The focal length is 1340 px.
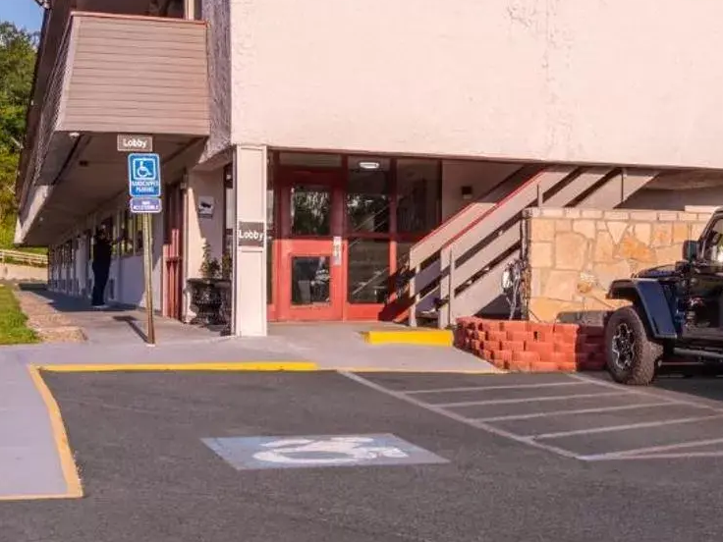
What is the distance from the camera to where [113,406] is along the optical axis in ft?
40.8

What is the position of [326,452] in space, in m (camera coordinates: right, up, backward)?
(-0.23, -1.30, -9.77)

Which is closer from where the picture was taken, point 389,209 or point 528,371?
point 528,371

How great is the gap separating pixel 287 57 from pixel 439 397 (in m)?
6.60

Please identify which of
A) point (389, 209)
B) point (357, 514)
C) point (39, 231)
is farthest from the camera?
point (39, 231)

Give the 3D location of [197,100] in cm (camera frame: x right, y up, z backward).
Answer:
(-227, 243, -1990)

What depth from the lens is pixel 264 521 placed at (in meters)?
7.33

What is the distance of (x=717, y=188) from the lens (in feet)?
84.5

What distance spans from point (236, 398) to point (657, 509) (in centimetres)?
636

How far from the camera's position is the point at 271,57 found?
1825 cm

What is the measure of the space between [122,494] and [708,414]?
19.1 feet

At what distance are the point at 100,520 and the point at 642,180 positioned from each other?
51.1 feet

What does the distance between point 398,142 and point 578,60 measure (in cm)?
312

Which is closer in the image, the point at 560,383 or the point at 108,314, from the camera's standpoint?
the point at 560,383

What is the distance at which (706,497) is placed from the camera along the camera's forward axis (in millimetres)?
7854

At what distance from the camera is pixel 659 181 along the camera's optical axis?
23161 millimetres

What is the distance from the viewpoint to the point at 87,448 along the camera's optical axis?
995cm

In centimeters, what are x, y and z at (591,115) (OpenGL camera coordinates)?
(344, 234, -1986)

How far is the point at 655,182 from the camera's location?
23.4m

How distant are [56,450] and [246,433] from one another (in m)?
1.59

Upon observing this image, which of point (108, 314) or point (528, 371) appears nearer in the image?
point (528, 371)

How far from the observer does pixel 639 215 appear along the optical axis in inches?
732

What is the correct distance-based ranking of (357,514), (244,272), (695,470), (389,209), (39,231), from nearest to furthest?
(357,514)
(695,470)
(244,272)
(389,209)
(39,231)
